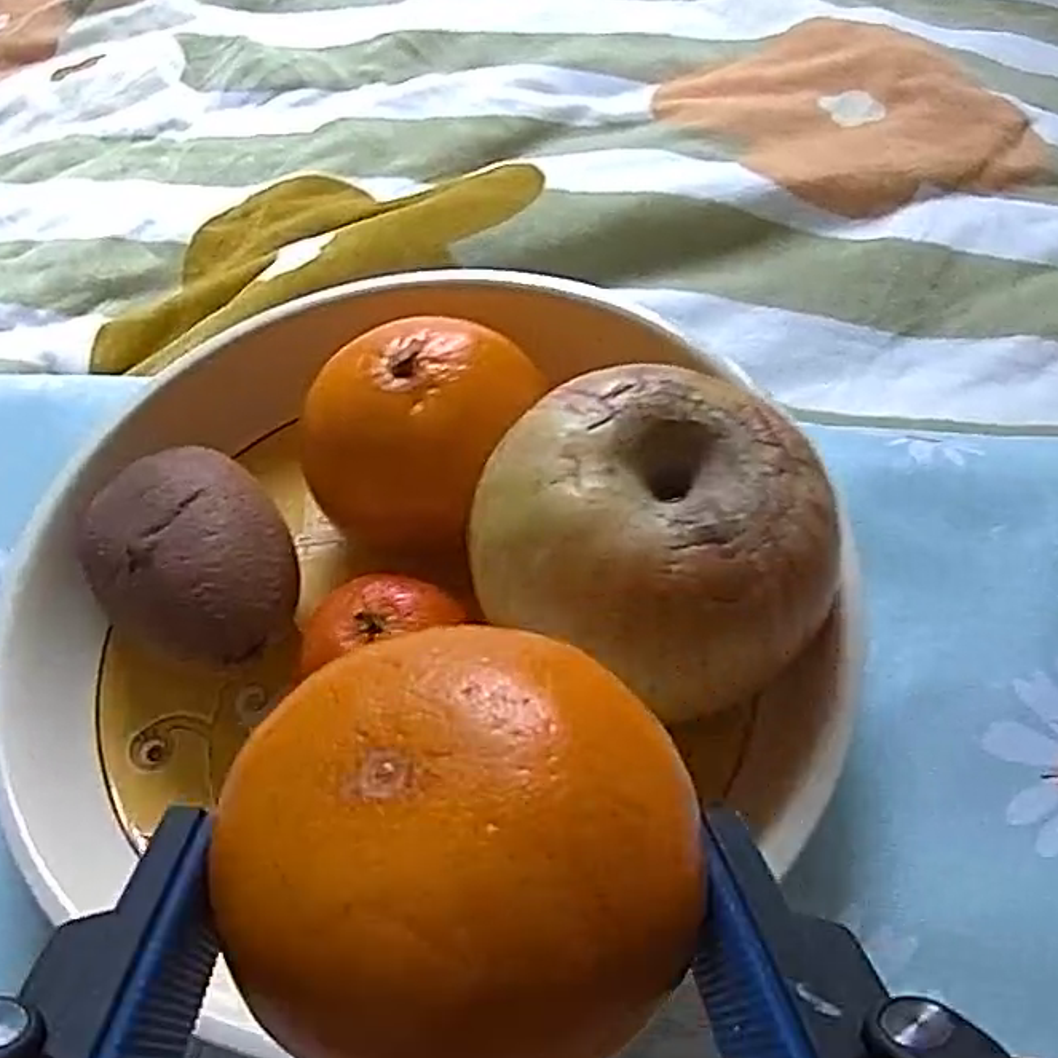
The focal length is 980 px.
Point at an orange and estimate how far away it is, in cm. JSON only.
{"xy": [455, 838], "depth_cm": 8.9}
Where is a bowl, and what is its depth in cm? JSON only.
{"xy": [101, 731], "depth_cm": 23.0}
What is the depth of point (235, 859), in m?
0.097
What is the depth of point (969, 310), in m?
0.500
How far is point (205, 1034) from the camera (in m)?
0.163
